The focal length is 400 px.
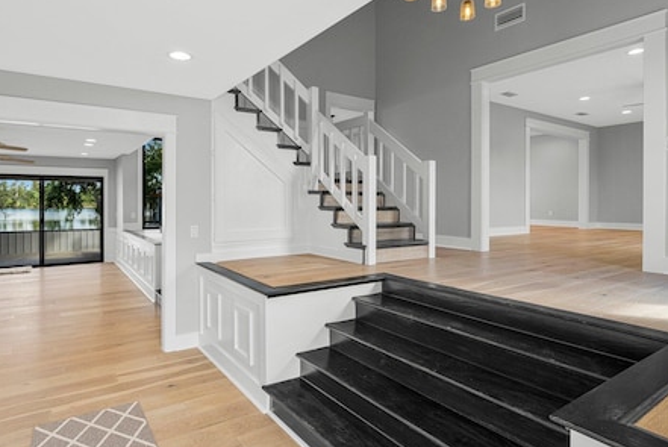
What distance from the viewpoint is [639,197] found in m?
9.28

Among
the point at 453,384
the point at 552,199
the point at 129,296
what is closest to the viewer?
the point at 453,384

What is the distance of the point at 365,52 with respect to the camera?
6.92m

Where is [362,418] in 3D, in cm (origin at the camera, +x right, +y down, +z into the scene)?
(15, 111, 233)

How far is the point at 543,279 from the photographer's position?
10.7 ft

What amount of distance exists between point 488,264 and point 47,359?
4.24 m

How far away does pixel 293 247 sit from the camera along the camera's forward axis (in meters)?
4.63

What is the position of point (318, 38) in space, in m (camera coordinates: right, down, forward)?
(-0.28, -3.07, 6.41)

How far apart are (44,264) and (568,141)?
13134 millimetres

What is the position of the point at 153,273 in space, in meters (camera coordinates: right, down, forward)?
(-2.67, 0.73, 5.62)

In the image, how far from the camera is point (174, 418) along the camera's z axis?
258cm

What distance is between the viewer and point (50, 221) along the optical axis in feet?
29.0

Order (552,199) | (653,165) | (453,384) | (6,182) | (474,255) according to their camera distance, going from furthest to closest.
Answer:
(552,199)
(6,182)
(474,255)
(653,165)
(453,384)

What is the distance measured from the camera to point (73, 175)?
887 centimetres

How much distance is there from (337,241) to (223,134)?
5.46ft

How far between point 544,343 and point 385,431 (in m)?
0.96

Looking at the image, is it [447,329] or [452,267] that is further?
[452,267]

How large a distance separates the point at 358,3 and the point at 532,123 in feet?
24.1

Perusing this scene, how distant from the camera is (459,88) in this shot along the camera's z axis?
574cm

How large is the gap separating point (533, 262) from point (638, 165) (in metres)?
7.14

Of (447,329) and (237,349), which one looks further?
(237,349)

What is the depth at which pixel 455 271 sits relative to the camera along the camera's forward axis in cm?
359
